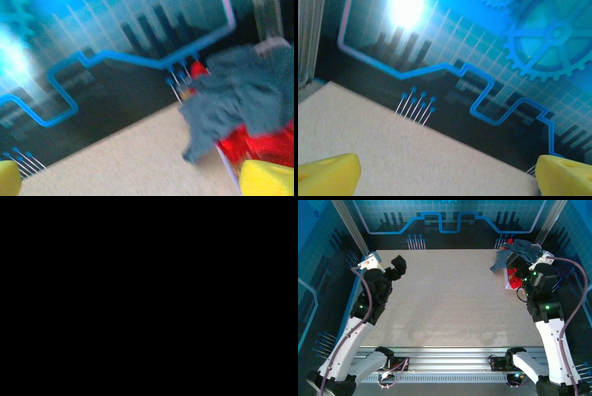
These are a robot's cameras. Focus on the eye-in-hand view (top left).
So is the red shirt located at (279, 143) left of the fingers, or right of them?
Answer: I'd say right.
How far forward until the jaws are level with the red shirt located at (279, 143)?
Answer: About 21 centimetres.
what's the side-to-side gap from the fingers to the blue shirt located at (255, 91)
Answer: 21 centimetres right or so.
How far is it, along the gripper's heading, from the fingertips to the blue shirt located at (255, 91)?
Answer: 26 centimetres from the fingertips.
